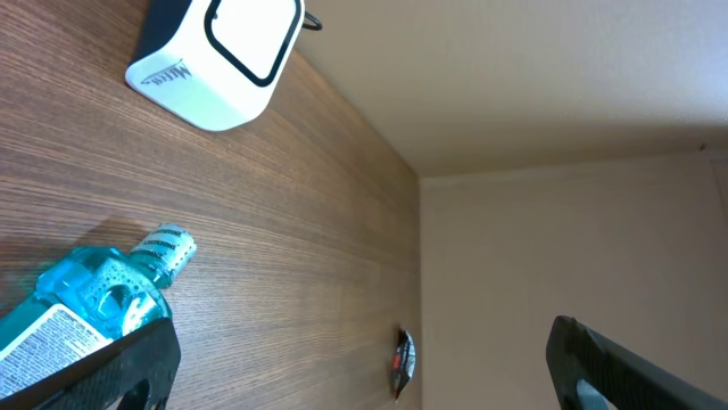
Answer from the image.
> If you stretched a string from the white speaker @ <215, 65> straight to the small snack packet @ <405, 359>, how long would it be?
0.66 meters
